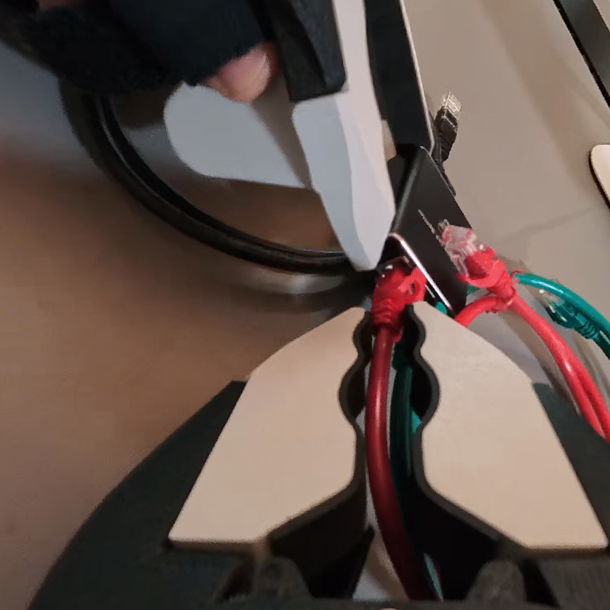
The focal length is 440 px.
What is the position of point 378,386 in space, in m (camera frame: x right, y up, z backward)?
(0.021, -0.023, -0.117)

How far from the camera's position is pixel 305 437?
0.082m

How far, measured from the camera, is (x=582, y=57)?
15.54 inches

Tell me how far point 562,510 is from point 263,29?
11.3 centimetres

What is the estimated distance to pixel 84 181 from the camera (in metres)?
0.156

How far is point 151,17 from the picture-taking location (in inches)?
4.33

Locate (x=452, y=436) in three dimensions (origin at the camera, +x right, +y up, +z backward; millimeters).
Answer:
(28, -25, -77)

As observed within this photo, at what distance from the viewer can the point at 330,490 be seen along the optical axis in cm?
7.0

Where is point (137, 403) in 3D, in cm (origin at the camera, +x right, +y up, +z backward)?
(-4.5, -2.9, -13.5)

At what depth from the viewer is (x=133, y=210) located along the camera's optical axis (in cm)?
15.9

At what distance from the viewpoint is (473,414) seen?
0.268 ft

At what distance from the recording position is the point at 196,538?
0.219ft

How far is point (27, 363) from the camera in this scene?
130 millimetres
